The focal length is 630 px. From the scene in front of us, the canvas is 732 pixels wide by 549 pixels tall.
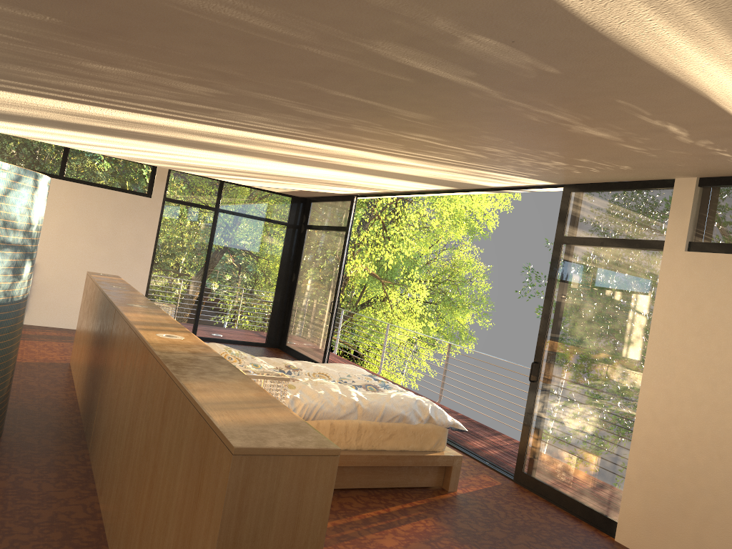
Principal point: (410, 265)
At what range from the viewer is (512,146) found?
3.02m

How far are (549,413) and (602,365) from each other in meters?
0.65

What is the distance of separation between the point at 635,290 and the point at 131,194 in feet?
23.8

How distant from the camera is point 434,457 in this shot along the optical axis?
14.9ft

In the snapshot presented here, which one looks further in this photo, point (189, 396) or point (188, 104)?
point (188, 104)

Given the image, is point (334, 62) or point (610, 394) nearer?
point (334, 62)

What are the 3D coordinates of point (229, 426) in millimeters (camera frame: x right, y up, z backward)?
(-522, -466, -1826)

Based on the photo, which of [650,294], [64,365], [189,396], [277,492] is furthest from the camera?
[64,365]

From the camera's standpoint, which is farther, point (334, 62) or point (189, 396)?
point (189, 396)

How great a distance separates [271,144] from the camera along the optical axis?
133 inches

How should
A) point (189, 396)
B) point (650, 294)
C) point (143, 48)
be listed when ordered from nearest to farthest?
point (143, 48)
point (189, 396)
point (650, 294)

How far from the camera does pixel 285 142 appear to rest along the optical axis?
10.7 ft

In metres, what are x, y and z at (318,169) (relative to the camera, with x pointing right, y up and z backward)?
(-0.70, 0.73, -4.84)

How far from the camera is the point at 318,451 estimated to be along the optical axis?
176cm

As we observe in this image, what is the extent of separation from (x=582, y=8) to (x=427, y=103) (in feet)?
3.17

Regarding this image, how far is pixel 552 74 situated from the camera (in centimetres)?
162

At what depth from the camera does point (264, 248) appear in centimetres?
1004

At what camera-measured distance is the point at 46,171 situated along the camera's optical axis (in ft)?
27.7

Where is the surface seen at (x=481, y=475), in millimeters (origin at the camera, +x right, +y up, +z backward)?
(582, -1726, -5177)

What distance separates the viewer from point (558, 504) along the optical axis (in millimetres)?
4732

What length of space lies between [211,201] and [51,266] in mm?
2322

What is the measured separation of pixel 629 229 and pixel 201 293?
6.94 m

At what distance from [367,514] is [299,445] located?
2.40 metres
